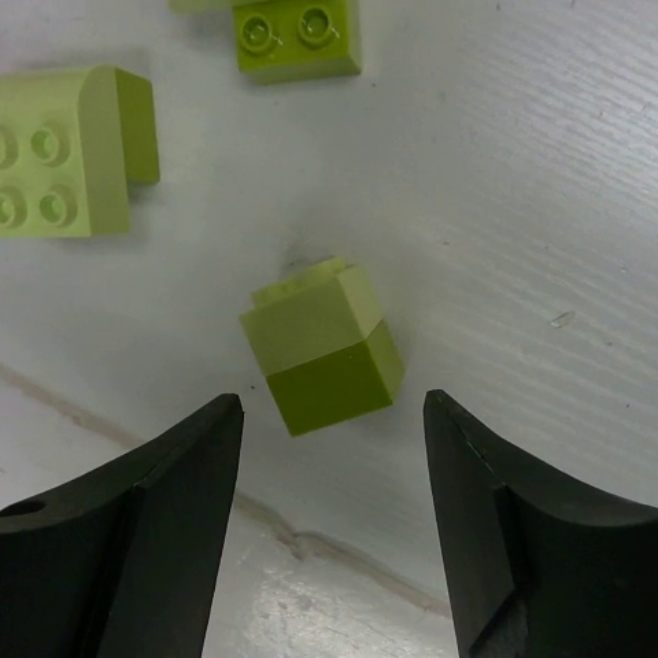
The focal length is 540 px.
> Measure how far the lime yellow-green studded plastic brick near (66, 133) is from the gripper's fingertips. A rough figure will do.
0.10 m
